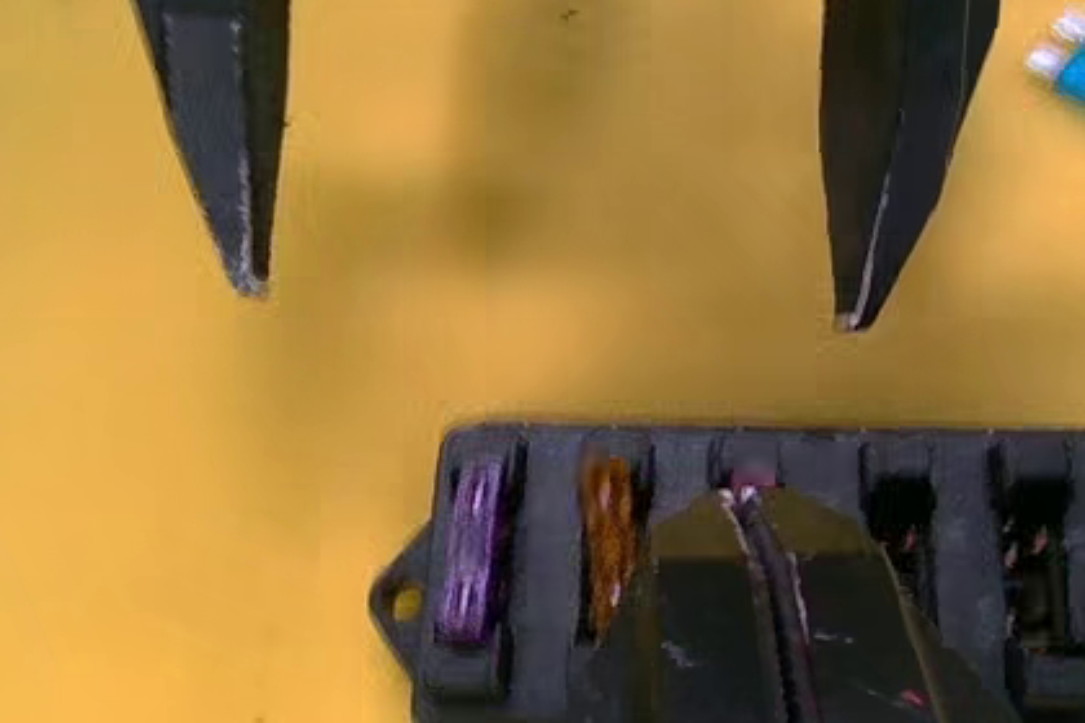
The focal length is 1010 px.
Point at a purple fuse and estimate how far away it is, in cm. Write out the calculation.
Pixel: (476, 538)
Edges: (461, 641), (488, 457)
Size in pixels = sqrt((488 - 461)^2 + (641 - 457)^2) = 186 px
True size: about 2.1 cm
Depth = focal length * true size / size in pixels = 1010 * 2.1 / 186 = 11.4 cm
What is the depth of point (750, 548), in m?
0.083
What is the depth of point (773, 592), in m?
0.076
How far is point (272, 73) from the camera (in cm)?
11.6
